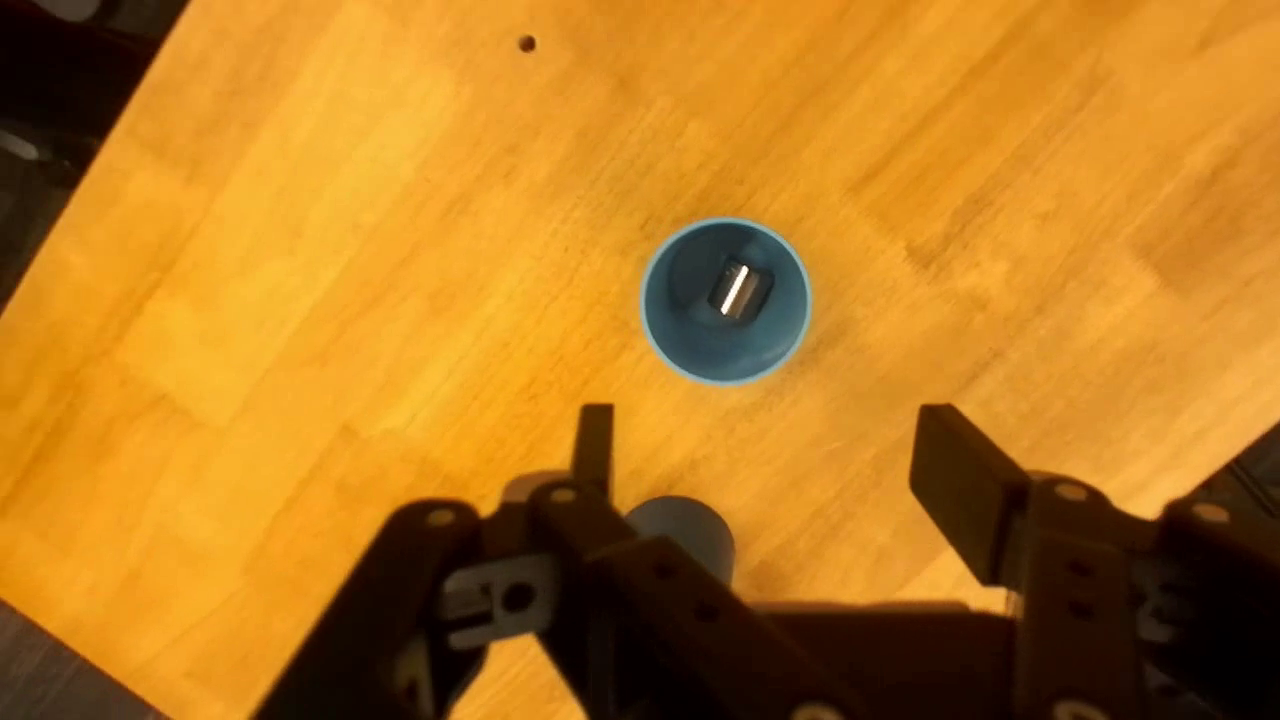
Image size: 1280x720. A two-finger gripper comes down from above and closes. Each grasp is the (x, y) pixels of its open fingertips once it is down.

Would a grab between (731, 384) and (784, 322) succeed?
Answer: No

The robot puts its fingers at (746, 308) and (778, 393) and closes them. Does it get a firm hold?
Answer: Yes

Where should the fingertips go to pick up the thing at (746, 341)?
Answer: [[624, 288], [772, 377]]

